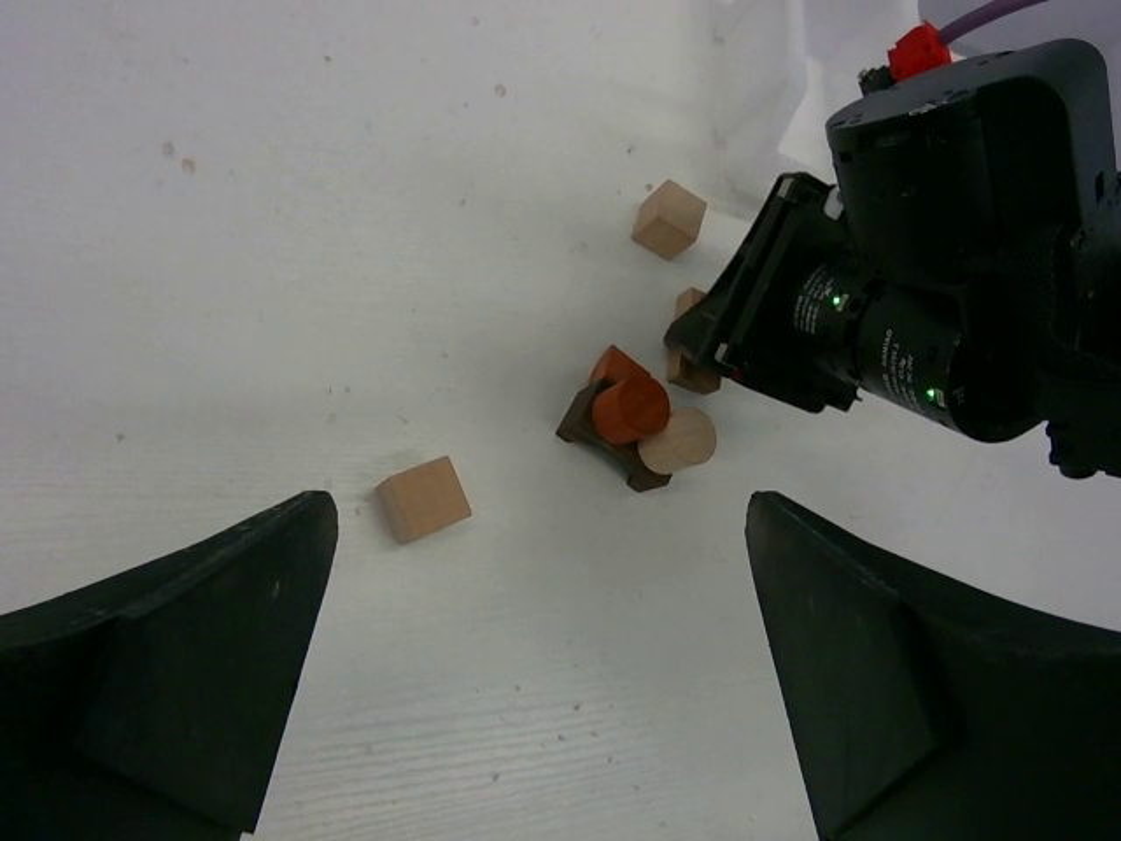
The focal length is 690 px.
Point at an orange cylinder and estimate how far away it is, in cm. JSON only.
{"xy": [633, 410], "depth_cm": 33.3}
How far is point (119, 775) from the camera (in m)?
0.082
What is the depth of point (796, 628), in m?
0.118
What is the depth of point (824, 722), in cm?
10.5
